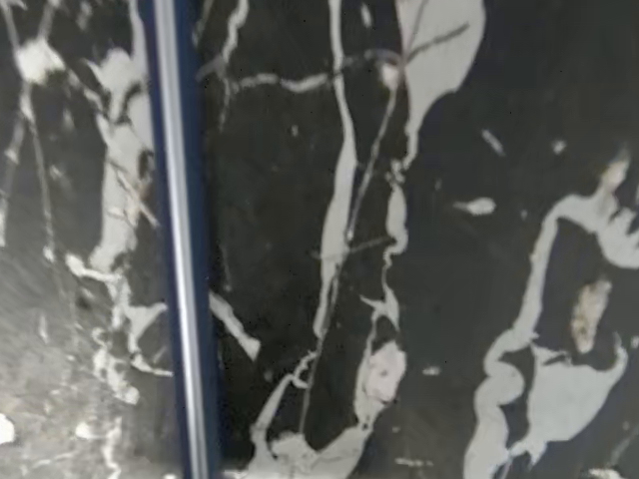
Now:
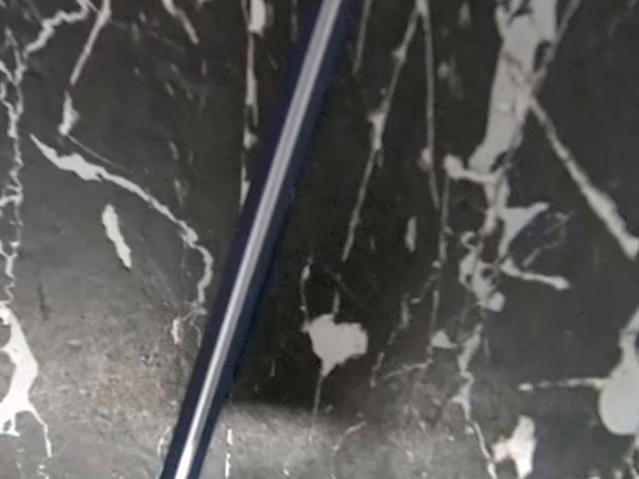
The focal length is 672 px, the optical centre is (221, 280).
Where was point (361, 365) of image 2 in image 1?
[11, 454]
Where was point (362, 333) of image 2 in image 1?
[8, 423]
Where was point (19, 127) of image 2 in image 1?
out of view
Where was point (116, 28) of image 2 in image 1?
out of view
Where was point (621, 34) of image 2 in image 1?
[217, 147]
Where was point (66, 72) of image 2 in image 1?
out of view
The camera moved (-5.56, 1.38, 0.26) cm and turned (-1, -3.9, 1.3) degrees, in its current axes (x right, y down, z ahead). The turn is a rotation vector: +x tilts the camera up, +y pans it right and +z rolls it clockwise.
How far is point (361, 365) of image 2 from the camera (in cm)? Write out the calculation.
In image 1: (11, 454)
Lens distortion: small, but non-square pixels can throw off triangulation
Depth ≈ 12.4 cm
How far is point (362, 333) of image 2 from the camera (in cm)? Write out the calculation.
In image 1: (8, 423)
Lens distortion: small, but non-square pixels can throw off triangulation
Depth ≈ 12.2 cm
